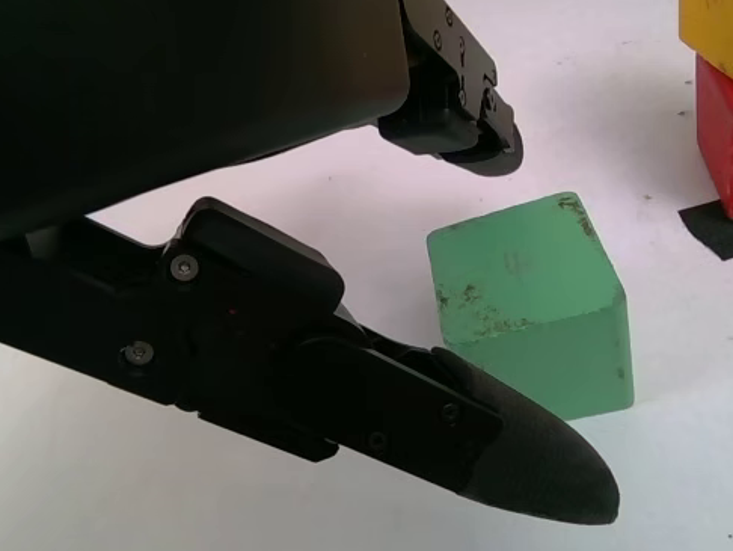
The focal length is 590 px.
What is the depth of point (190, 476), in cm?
22.3
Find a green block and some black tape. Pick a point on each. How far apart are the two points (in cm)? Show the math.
Green block: at (531, 302), depth ≈ 15.6 cm
Black tape: at (729, 237), depth ≈ 21.6 cm
Difference across the image ≈ 9.3 cm
Depth difference = 21.6 − 15.6 = 6.0 cm
Distance = √(difference across the image² + depth difference²) = √(9.3² + 6.0²) = 11.1 cm
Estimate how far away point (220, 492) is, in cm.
21.4
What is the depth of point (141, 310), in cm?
7.9
